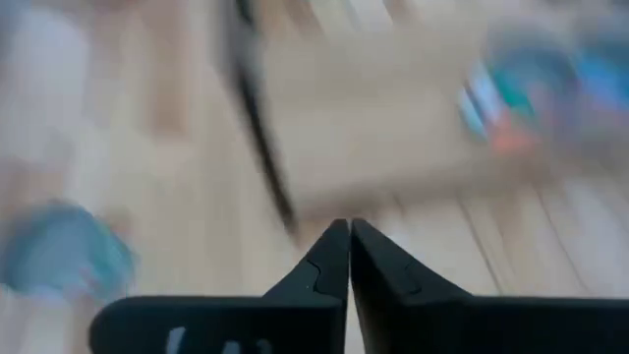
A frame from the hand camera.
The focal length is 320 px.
[request] What is the distance between the camera and the spot at pixel column 399, row 119?
[reply] 27.6 centimetres.
[request] Find the distance between the spot at pixel column 439, row 90 and the camera.
[reply] 29.0 centimetres.
[request] How much distance lies between the spot at pixel column 532, row 217 and the spot at pixel column 53, row 188, point to point?
[reply] 43.8 centimetres.
[request] is the spot at pixel column 53, row 188 closer than 50 centimetres to the camera
(yes/no)
[reply] Yes.
[request] Measure the straight-line distance from the spot at pixel column 479, row 78 to the spot at pixel column 163, row 268.
[reply] 32.7 centimetres.
[request] How far is the spot at pixel column 439, row 90 to the spot at pixel column 587, row 206?
[reply] 16.7 centimetres.
[request] How far off is the spot at pixel column 163, row 268 from whoever took this picture?
[reply] 26.1 centimetres.
[request] What is the distance between the camera and the spot at pixel column 532, row 217?
[reply] 27.8 centimetres.
